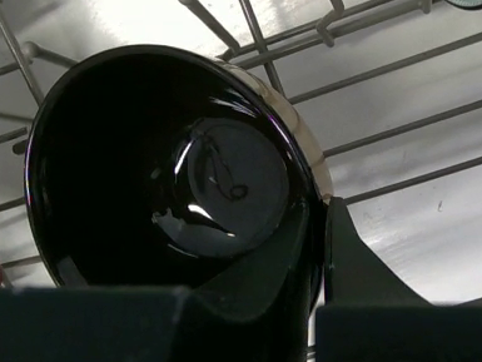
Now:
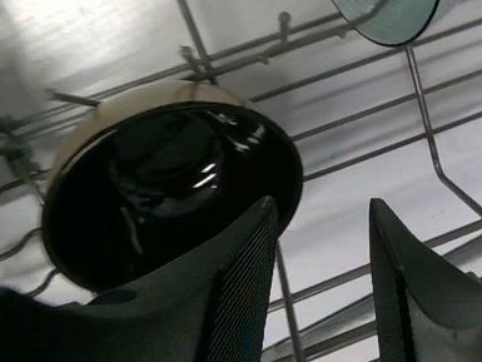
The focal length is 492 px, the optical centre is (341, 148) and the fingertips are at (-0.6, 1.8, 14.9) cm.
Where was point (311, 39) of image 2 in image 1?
[385, 15]
